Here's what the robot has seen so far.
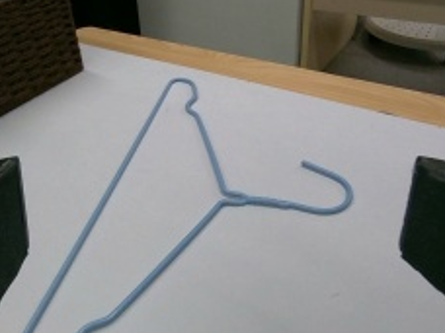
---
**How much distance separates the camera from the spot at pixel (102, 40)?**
About 0.666m from the camera.

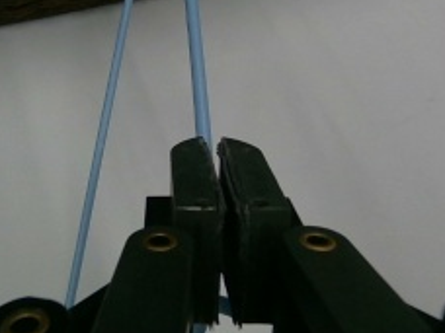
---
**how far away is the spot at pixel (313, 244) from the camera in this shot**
Looks like 0.076m.

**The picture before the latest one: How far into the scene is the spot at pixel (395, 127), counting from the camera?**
Close to 0.412m.

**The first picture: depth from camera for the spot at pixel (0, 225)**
About 0.079m.

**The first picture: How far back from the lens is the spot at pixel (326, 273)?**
I'd estimate 0.287m.

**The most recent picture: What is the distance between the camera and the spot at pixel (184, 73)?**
The camera is 0.326m from the spot at pixel (184, 73).

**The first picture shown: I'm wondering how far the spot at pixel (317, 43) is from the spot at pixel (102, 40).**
Roughly 1.104m in a straight line.

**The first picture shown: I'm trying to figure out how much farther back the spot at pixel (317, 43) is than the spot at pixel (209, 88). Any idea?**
1.105m farther.

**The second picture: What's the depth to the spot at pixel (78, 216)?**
The depth is 0.266m.

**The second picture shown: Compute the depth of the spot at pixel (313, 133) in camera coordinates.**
It's about 0.316m away.

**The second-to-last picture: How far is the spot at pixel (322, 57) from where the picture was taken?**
1.702m from the camera.

